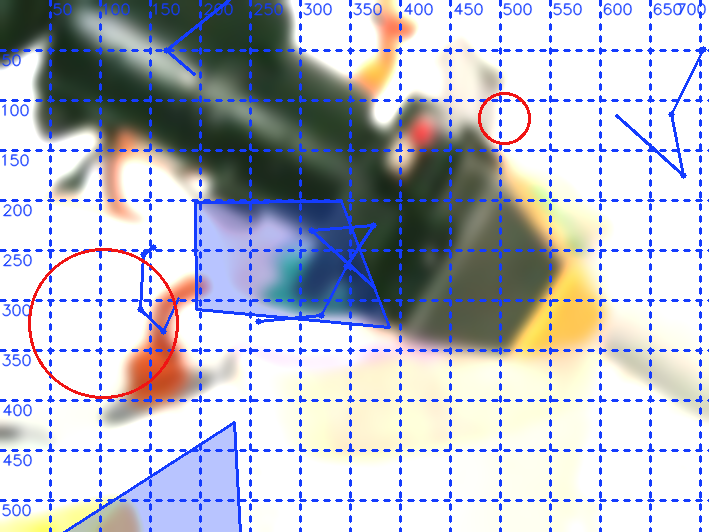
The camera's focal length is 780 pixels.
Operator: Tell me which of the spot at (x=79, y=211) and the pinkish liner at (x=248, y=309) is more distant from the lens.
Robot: The spot at (x=79, y=211)
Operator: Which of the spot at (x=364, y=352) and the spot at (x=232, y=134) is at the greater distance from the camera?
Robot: The spot at (x=364, y=352)
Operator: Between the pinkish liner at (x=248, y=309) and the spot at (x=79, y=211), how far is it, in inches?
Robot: ~17 inches
